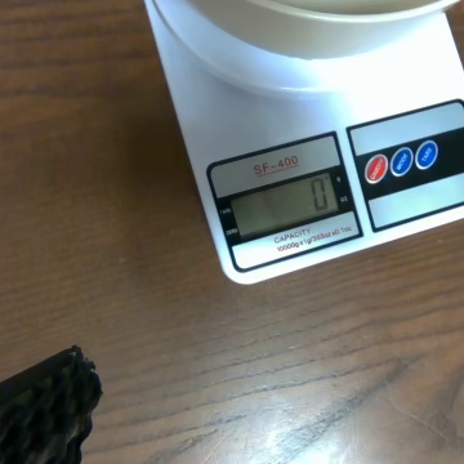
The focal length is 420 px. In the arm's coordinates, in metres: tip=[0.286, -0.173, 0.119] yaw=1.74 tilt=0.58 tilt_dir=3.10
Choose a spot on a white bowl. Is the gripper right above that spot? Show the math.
White bowl: at (339, 30)
Where the gripper would land: (254, 323)
Offset right in the picture: about 0.020 m
Offset up in the picture: about 0.104 m
Picture right, in the arm's axes = (cos(yaw), sin(yaw)) = (cos(1.74), sin(1.74)) = (-0.168, 0.986)
Picture up, in the arm's axes = (-sin(yaw), cos(yaw)) = (-0.986, -0.168)
Move = offset right * picture right + offset up * picture up = 0.020 * (-0.168, 0.986) + 0.104 * (-0.986, -0.168) = (-0.106, 0.002) m
Goal = tip + move = (0.286, -0.173) + (-0.106, 0.002) = (0.180, -0.171) m
Length of the move = sqrt((-0.106)^2 + 0.002^2) = 0.106 m
Lined up (within 0.02 m)? 0.106 >= 0.02, so no
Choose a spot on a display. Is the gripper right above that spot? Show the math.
Display: at (302, 200)
Where the gripper would land: (254, 323)
Offset right in the picture: about 0.022 m
Offset up in the picture: about 0.062 m
Picture right, in the arm's axes = (cos(yaw), sin(yaw)) = (cos(1.74), sin(1.74)) = (-0.168, 0.986)
Picture up, in the arm's axes = (-sin(yaw), cos(yaw)) = (-0.986, -0.168)
Move = offset right * picture right + offset up * picture up = 0.022 * (-0.168, 0.986) + 0.062 * (-0.986, -0.168) = (-0.065, 0.011) m
Goal = tip + move = (0.286, -0.173) + (-0.065, 0.011) = (0.221, -0.162) m
Length of the move = sqrt((-0.065)^2 + 0.011^2) = 0.066 m
Lined up (within 0.02 m)? 0.066 >= 0.02, so no
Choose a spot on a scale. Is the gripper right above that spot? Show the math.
Scale: at (335, 146)
Where the gripper would land: (254, 323)
Offset right in the picture: about 0.038 m
Offset up in the picture: about 0.090 m
Picture right, in the arm's axes = (cos(yaw), sin(yaw)) = (cos(1.74), sin(1.74)) = (-0.168, 0.986)
Picture up, in the arm's axes = (-sin(yaw), cos(yaw)) = (-0.986, -0.168)
Move = offset right * picture right + offset up * picture up = 0.038 * (-0.168, 0.986) + 0.090 * (-0.986, -0.168) = (-0.095, 0.022) m
Goal = tip + move = (0.286, -0.173) + (-0.095, 0.022) = (0.191, -0.151) m
Length of the move = sqrt((-0.095)^2 + 0.022^2) = 0.098 m
Lined up (within 0.02 m)? 0.098 >= 0.02, so no
